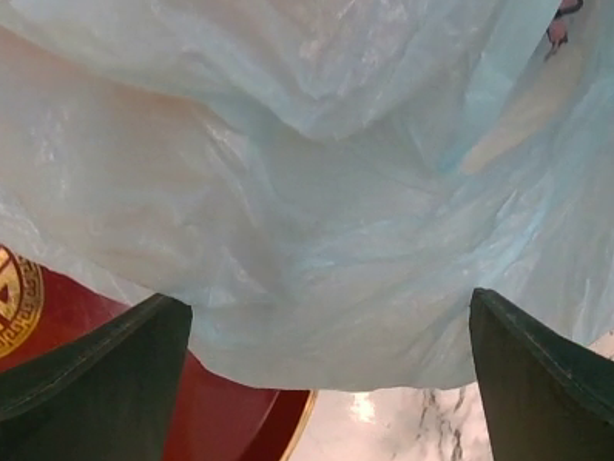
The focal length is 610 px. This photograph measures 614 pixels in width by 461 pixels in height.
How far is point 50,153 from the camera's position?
0.449 feet

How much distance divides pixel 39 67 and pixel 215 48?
0.135ft

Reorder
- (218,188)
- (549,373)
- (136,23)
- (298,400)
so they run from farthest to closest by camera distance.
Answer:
1. (298,400)
2. (218,188)
3. (136,23)
4. (549,373)

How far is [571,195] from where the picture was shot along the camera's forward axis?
14.4 centimetres

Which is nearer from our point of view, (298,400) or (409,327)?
(409,327)

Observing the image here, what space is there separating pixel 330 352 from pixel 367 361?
1.0 centimetres

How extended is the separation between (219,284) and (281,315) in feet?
0.06

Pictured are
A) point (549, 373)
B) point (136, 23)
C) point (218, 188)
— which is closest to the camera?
point (549, 373)

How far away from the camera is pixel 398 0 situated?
11.6 cm

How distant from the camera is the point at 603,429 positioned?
69 mm

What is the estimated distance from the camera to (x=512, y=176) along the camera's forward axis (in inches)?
5.70

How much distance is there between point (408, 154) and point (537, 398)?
63mm

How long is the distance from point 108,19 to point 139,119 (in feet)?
0.08

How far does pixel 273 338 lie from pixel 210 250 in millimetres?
29

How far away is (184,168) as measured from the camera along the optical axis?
0.13 m

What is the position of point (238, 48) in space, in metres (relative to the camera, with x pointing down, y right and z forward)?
(-0.034, -0.013, 0.115)

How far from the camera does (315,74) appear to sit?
0.388 ft

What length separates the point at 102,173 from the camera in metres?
0.14

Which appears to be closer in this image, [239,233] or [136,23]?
[136,23]

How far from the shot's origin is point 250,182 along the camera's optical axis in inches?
5.29

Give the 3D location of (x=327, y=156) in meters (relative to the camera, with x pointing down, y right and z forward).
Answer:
(-0.016, 0.005, 0.135)

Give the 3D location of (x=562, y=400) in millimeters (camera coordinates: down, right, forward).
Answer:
(24, 36, 83)
